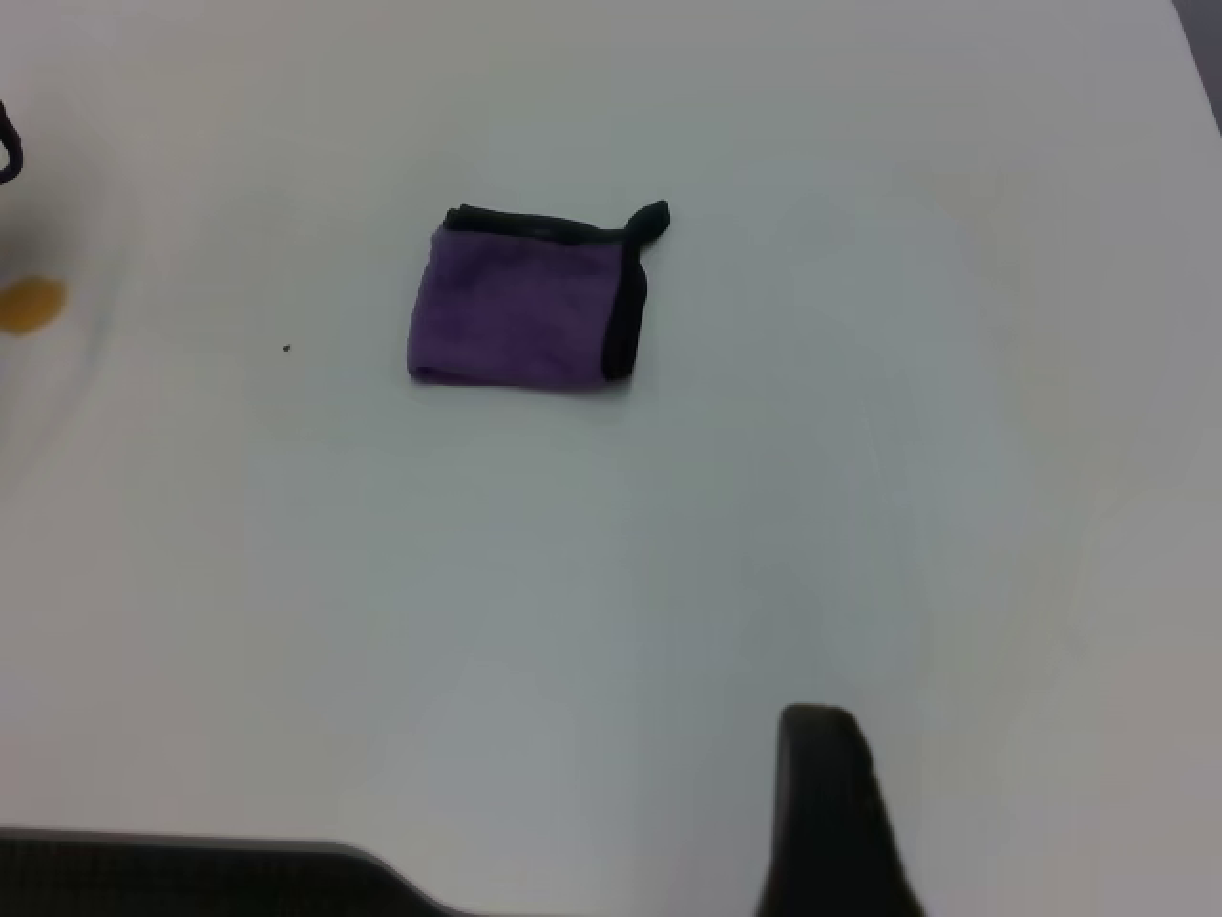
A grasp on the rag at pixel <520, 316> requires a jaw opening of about 115 mm.
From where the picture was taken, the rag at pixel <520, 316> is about 573 mm away.
